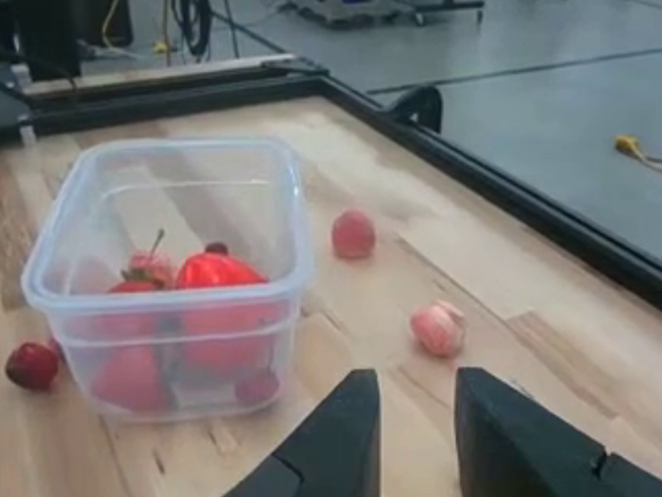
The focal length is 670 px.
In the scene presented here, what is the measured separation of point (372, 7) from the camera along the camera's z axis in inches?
179.65

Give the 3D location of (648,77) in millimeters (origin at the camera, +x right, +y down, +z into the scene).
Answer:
(1835, -986, 3837)

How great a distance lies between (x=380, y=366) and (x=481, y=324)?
7.5 centimetres

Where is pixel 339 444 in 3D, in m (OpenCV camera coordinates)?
(0.001, 0.023, 0.077)

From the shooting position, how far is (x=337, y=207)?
20.91 inches

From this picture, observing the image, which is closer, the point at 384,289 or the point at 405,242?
the point at 384,289

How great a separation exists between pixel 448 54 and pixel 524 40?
0.669 m

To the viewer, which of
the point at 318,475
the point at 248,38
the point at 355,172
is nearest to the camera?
the point at 318,475

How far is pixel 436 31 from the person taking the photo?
4.526 meters

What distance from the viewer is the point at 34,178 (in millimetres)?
567

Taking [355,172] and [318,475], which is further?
[355,172]

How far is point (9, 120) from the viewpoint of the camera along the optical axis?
61.7 centimetres

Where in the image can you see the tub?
[176,275]

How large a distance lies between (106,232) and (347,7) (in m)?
4.429

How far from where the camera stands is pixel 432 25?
469.5 cm

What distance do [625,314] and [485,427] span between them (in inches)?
14.31

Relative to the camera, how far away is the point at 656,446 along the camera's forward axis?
0.314 metres

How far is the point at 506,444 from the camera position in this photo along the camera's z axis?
7.7 centimetres
